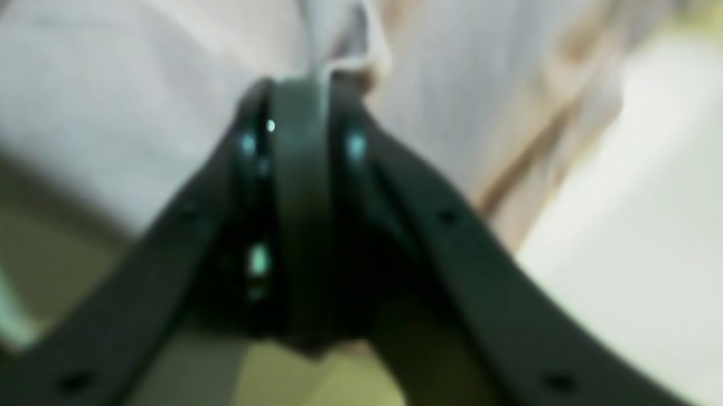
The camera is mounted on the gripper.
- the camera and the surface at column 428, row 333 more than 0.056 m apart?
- Yes
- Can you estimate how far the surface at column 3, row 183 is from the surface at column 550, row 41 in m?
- 0.190 m
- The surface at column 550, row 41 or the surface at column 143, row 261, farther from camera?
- The surface at column 550, row 41 is the more distant one.
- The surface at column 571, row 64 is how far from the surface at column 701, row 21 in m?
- That's roughly 0.106 m.
